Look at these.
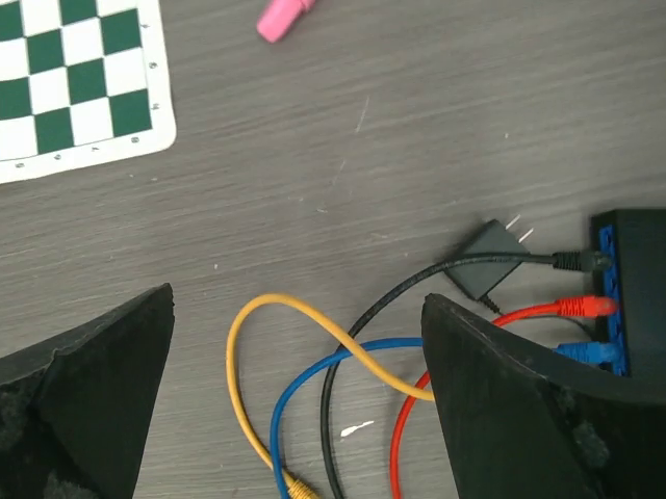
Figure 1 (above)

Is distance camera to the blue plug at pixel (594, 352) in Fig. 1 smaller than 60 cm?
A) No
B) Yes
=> B)
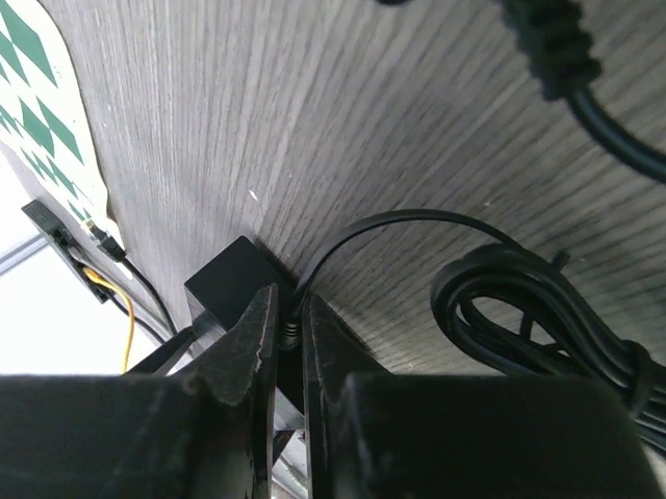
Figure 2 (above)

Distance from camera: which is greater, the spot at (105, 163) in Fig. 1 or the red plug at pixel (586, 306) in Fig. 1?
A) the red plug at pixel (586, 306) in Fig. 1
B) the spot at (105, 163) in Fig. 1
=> B)
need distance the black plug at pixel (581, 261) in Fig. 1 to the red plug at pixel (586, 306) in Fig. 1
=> 3 cm
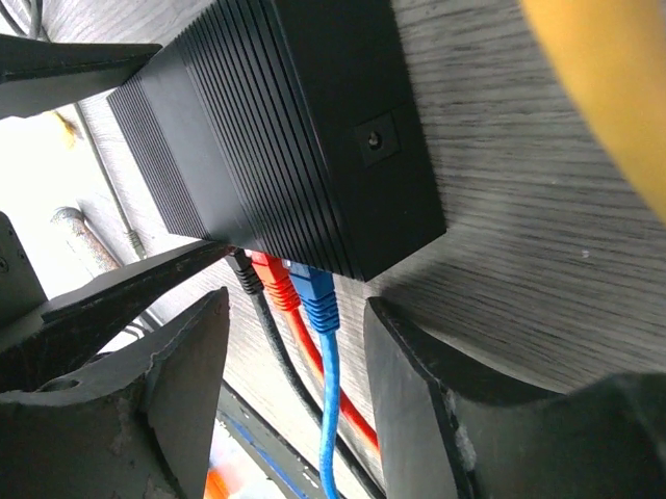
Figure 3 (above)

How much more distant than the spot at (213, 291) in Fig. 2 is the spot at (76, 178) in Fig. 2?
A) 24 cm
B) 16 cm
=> B)
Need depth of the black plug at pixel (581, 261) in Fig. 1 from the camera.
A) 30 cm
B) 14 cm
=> A)
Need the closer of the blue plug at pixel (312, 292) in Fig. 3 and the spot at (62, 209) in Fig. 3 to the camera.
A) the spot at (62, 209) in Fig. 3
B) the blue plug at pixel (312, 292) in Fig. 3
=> B)
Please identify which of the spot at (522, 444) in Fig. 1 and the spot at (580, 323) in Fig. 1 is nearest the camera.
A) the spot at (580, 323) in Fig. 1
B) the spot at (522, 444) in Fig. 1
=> B)
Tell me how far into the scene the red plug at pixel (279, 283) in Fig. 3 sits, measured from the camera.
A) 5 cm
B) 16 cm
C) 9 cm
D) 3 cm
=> B)
